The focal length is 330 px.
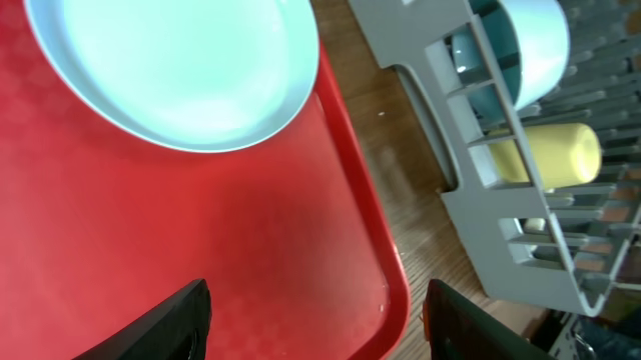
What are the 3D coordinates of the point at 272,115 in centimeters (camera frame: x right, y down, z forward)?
(-3.8, -5.2, 25.7)

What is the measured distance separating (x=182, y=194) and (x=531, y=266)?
1.095ft

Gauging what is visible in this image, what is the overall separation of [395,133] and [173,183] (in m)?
0.21

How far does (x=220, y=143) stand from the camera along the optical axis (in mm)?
231

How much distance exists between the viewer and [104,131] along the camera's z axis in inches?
8.10

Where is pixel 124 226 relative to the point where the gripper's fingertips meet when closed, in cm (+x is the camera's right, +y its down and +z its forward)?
(-12.6, -0.4, 11.3)

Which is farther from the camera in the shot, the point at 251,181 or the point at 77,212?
the point at 251,181

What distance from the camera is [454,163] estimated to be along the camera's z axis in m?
0.33

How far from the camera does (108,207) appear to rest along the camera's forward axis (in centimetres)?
20.4

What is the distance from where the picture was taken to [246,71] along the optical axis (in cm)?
25.3

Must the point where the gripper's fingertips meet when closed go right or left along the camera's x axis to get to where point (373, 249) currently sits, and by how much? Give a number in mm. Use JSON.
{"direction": "right", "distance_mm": 50}

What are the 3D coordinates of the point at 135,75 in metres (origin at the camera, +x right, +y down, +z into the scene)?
(-0.123, -0.070, 0.214)

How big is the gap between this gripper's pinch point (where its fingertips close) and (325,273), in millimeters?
191

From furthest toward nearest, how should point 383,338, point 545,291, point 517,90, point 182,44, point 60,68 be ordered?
point 545,291
point 383,338
point 517,90
point 182,44
point 60,68

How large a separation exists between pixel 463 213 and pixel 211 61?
0.950 feet

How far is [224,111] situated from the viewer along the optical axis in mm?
243

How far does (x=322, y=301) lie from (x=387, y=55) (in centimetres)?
23.9

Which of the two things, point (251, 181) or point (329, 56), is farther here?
point (329, 56)

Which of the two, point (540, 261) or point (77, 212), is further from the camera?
point (540, 261)

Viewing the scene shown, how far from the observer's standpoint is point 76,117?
19.9 centimetres

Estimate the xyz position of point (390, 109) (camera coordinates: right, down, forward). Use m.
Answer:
(0.071, -0.073, 0.333)

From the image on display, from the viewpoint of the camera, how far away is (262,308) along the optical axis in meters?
0.25

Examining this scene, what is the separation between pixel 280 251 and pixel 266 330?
0.06m

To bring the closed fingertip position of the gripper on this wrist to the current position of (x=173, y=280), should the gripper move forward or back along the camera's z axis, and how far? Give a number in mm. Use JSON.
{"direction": "forward", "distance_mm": 125}

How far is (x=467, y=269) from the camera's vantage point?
14.92 inches

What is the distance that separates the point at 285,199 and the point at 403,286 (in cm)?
14.1

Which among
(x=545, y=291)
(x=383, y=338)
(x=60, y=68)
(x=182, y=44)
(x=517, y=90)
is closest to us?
(x=60, y=68)
